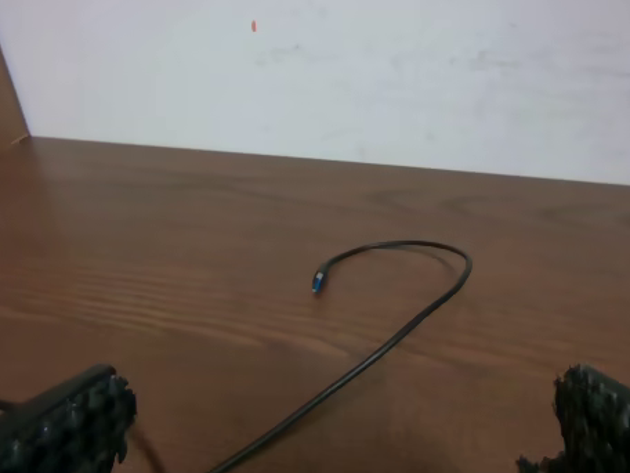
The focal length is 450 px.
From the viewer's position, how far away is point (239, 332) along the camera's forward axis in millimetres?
339

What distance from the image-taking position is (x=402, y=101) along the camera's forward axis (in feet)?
1.85

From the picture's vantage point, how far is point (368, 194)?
0.53 meters

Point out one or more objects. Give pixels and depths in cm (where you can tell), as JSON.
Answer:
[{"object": "black cable", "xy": [377, 351]}, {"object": "pale wall", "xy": [453, 68], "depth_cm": 53.2}]

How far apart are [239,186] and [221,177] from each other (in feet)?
0.11

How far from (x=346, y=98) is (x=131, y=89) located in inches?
11.45

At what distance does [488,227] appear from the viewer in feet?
1.55

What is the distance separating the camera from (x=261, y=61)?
0.57 metres

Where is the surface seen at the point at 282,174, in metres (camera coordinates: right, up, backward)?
(-0.040, 0.078, -0.575)

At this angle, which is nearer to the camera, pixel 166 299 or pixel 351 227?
pixel 166 299

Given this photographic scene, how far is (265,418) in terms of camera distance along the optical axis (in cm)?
27.7

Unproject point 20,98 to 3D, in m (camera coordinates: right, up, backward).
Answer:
(-0.416, 0.194, -0.657)

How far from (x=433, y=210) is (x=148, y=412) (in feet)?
1.15

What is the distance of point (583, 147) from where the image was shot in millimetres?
552

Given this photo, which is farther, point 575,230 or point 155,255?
point 575,230

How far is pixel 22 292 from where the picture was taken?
0.38 meters

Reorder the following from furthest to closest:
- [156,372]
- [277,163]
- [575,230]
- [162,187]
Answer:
1. [277,163]
2. [162,187]
3. [575,230]
4. [156,372]

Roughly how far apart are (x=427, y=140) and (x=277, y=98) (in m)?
0.20
